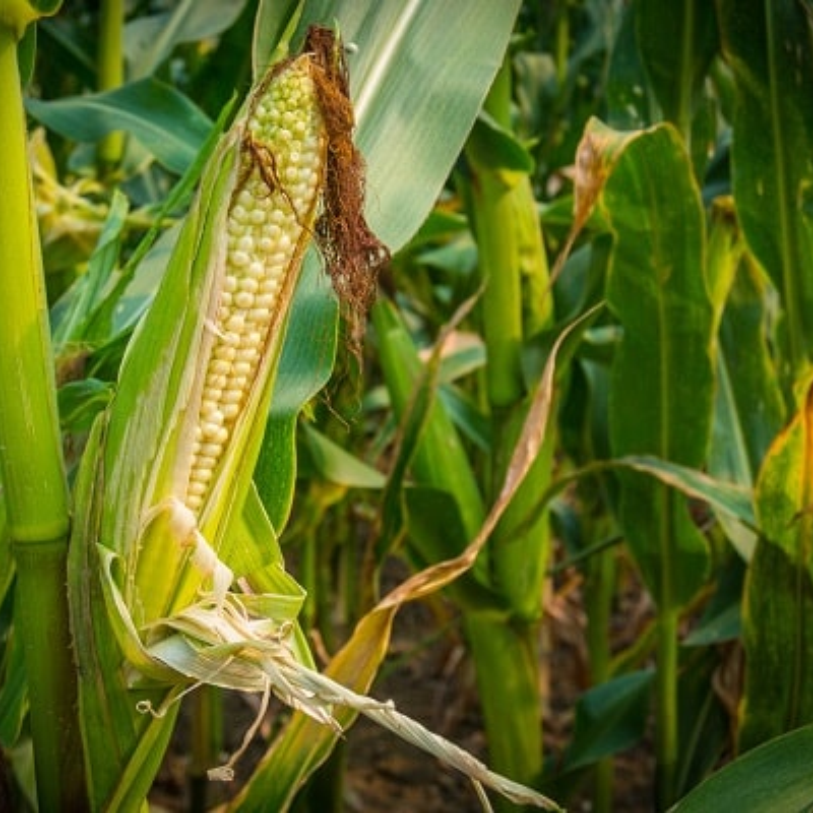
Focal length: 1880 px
The span of the plant stem at x=505, y=403 from edge to edge is 3.2 cm.
The green husk leaf wrapping cob at x=218, y=423 is at a depth of 69.4 cm.
Looking at the corn leaf at x=379, y=624 and the plant stem at x=505, y=403, the camera sits closer to the corn leaf.
